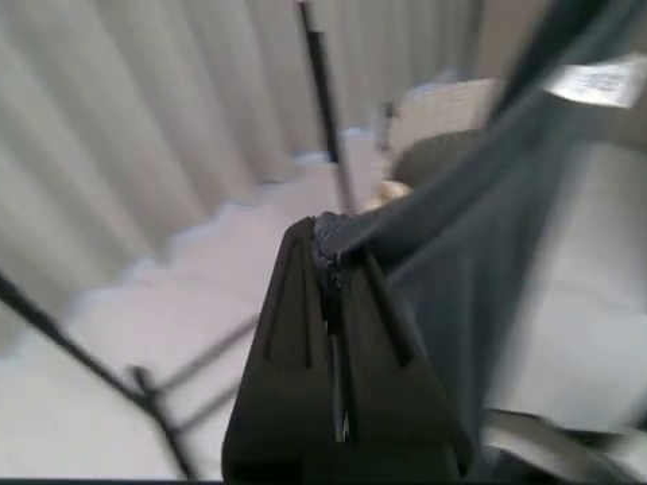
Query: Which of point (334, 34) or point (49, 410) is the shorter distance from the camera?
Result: point (49, 410)
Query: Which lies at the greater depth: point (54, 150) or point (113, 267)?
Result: point (113, 267)
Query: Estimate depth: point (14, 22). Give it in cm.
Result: 96.3
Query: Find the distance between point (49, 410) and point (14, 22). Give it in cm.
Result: 106.1
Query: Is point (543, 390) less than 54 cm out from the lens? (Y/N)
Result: N
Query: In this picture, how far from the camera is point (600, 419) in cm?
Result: 100.8
